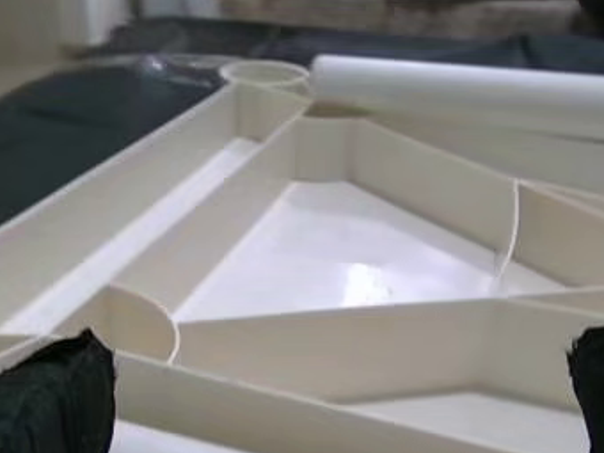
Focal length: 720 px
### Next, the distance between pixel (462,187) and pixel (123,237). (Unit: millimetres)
about 141 mm

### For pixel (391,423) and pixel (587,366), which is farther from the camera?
pixel (391,423)

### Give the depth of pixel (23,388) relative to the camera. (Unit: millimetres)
about 80 mm

